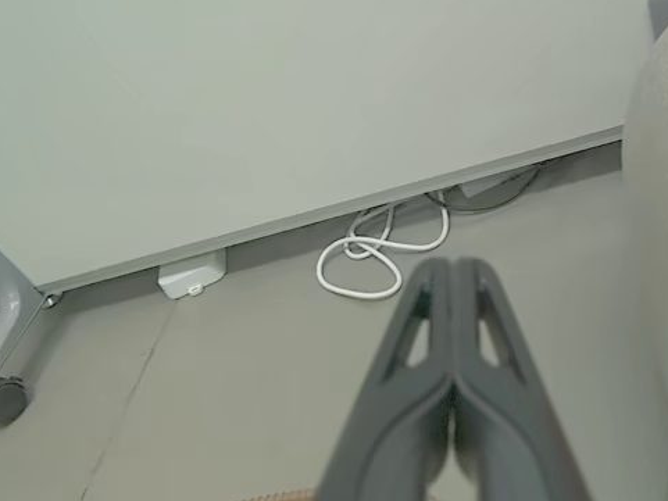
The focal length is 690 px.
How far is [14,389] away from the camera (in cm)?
98.2

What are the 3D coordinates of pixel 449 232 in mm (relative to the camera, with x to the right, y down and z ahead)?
(151, -23, 886)

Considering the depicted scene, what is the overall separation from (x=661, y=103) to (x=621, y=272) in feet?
1.222

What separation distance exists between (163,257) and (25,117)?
247 mm

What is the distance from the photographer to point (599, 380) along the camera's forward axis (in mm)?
622

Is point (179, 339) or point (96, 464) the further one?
point (179, 339)

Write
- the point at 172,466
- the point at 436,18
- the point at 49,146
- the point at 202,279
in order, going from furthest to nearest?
1. the point at 202,279
2. the point at 49,146
3. the point at 172,466
4. the point at 436,18

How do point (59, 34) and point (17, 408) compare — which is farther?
point (17, 408)

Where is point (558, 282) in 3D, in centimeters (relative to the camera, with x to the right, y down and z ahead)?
(25.3, 3.7, 73.9)

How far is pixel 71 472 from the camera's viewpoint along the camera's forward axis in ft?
2.807

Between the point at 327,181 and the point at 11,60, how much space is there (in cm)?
37.6

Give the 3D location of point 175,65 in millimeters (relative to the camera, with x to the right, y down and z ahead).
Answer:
(-175, -208, 803)

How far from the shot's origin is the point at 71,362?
40.55 inches

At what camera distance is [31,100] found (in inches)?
33.79

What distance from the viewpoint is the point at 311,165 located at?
34.19 inches

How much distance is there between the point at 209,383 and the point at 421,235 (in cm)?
32.5

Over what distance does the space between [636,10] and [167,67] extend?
0.523 metres

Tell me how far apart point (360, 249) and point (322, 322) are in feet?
0.418

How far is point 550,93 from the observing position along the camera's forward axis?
0.756 m

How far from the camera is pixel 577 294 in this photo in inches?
28.06

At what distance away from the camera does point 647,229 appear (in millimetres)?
369

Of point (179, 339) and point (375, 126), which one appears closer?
point (375, 126)

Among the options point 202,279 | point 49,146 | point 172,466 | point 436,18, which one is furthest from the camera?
point 202,279
